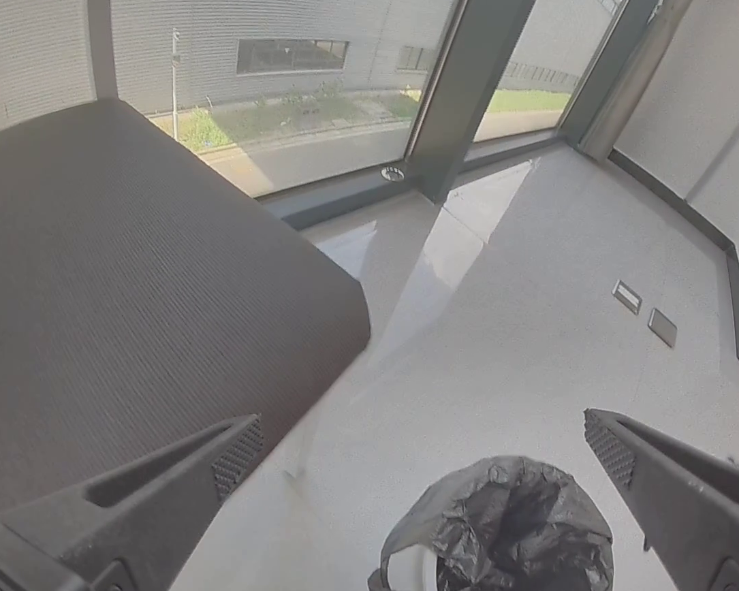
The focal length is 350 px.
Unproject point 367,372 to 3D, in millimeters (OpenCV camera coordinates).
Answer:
(-5, 149, 679)

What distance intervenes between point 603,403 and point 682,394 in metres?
0.359

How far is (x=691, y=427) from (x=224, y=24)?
1461 millimetres

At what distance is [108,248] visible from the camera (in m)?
0.182

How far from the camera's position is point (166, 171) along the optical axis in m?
0.237

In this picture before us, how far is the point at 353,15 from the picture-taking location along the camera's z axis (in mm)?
590

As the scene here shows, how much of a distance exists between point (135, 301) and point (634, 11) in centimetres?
245.2

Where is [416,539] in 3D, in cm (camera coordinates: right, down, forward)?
(4.0, 24.0, 31.0)

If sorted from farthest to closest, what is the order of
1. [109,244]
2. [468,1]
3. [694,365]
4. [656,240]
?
[656,240] → [694,365] → [468,1] → [109,244]

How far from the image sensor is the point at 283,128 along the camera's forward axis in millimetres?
723

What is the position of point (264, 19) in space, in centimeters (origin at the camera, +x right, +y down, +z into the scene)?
(-20.0, -47.7, 49.8)

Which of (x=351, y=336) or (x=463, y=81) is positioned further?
(x=463, y=81)

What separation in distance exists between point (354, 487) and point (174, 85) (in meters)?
0.726

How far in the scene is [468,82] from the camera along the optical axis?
799 mm

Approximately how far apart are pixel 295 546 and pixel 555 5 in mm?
1741

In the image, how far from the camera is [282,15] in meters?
0.512

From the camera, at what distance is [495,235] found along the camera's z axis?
3.516 feet

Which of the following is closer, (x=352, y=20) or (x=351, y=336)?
(x=351, y=336)

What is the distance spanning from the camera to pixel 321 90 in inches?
27.66

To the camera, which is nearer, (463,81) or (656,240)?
(463,81)

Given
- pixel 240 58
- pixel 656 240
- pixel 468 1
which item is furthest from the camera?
pixel 656 240

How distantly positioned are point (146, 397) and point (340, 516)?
47.2cm

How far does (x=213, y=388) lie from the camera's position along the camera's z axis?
0.506 feet
